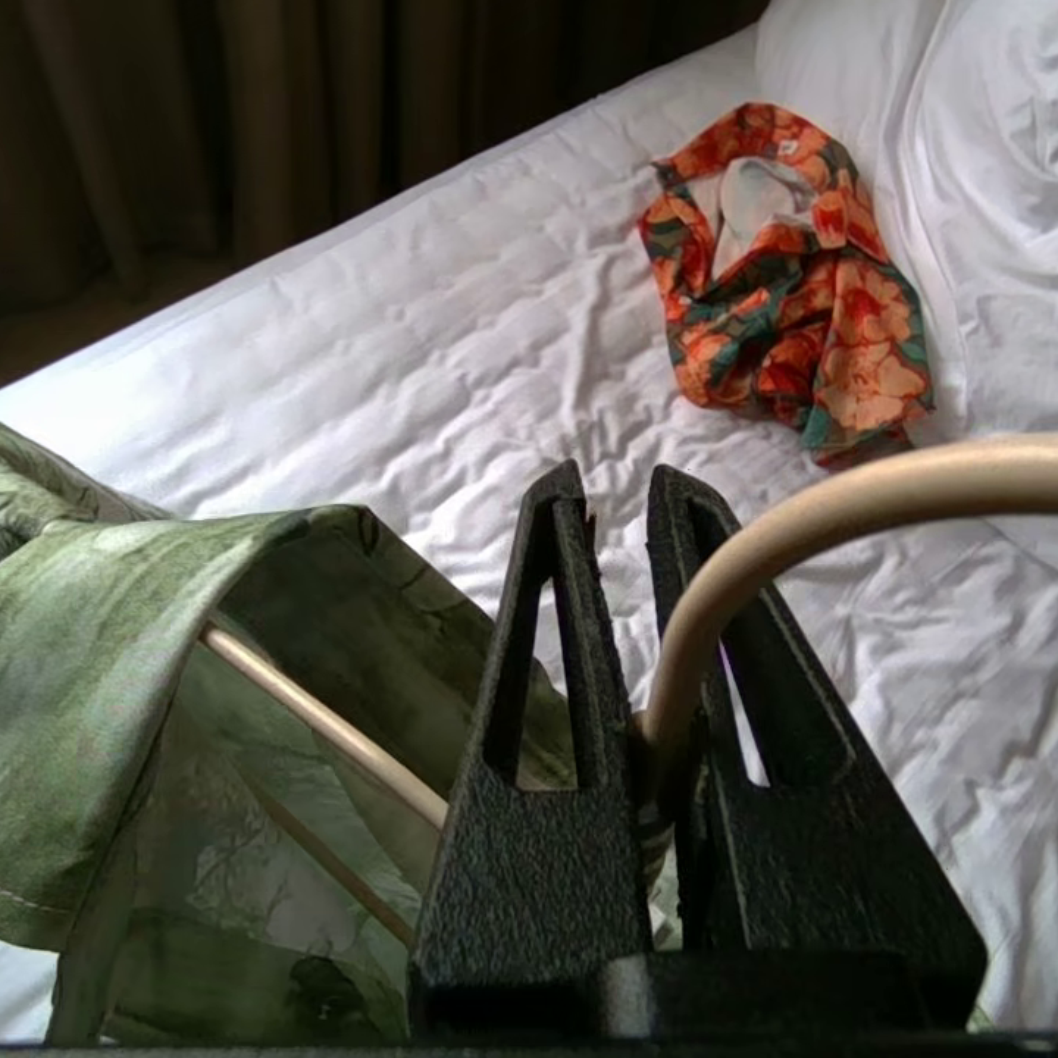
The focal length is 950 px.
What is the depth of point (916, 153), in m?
0.930
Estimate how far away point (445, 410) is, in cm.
89.3
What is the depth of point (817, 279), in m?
0.888
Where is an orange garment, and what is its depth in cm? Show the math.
Pixel: (791, 294)
Edge pixels: (663, 317), (890, 260)
Span in pixels = √((890 - 663)² + (317 - 260)²) = 234 px
Real span ≈ 22.5 cm
Distance from the camera = focal length · real span / span in pixels = 950 · 22.5 / 234 = 91.3 cm
